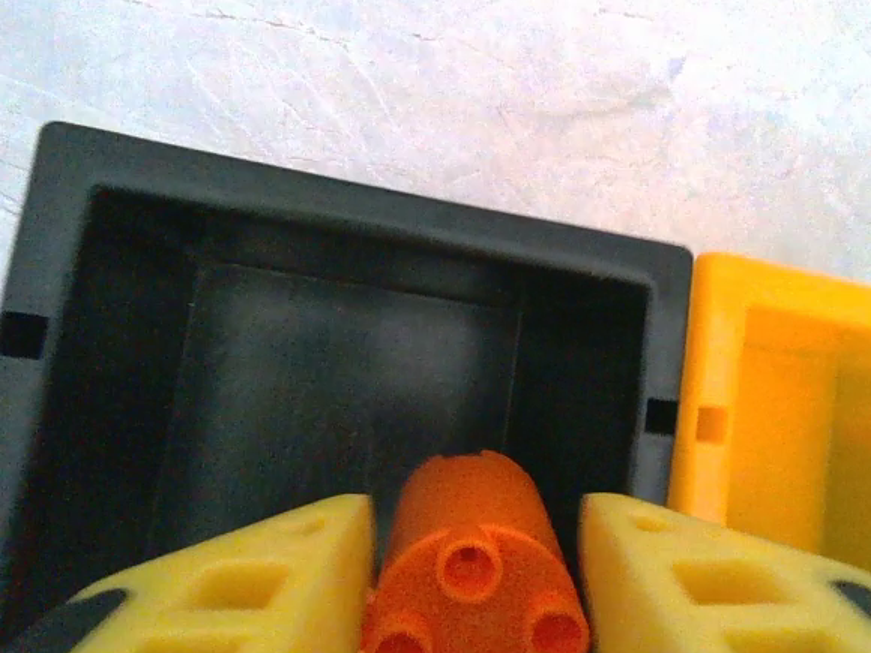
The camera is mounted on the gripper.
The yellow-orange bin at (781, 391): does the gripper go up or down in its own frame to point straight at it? down
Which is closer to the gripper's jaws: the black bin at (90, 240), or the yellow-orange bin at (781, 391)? black bin
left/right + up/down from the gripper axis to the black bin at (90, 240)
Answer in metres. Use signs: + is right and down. -0.064, -0.039
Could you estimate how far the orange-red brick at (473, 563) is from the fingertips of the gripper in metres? 0.007
